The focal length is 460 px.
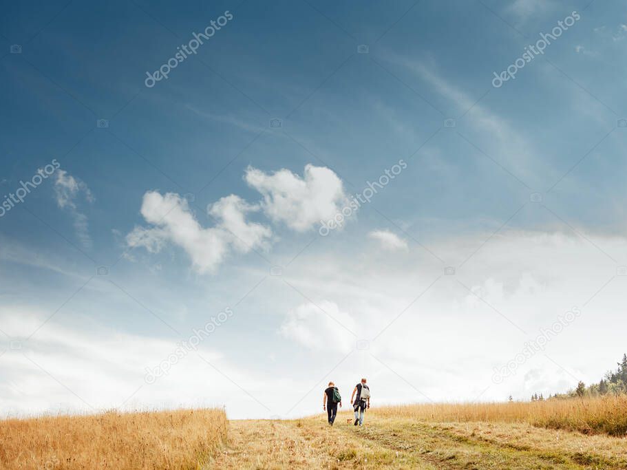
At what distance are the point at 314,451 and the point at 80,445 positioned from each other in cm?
798

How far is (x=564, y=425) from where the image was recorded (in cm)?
2107

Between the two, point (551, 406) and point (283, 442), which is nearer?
point (283, 442)

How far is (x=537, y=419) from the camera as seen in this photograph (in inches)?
890

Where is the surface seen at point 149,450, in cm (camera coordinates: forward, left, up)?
(1396, 491, -650)

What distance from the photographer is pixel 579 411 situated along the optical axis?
21328 mm

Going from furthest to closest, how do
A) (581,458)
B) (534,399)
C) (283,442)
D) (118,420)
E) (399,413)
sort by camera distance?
(399,413)
(534,399)
(118,420)
(283,442)
(581,458)

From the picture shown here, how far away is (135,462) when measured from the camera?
13.1 metres

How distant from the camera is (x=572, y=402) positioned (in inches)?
902

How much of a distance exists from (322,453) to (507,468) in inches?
220

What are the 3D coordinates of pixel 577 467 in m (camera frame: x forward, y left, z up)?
(13.20, -7.69, -6.80)

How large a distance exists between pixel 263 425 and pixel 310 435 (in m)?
6.42

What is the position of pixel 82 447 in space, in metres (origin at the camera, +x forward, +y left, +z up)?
(15.47, 7.62, -7.08)

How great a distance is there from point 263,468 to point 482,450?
7887 millimetres

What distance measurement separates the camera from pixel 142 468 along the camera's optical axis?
41.1 ft

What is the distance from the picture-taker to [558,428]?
69.0ft

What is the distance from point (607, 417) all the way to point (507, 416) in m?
5.69

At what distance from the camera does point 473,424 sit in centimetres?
2194

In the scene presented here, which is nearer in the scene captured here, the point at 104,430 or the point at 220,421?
the point at 104,430

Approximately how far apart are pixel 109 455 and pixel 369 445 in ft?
28.8

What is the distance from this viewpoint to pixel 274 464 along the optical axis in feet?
42.8

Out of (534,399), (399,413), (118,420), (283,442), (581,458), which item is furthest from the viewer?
(399,413)

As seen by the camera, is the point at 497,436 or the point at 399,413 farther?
the point at 399,413
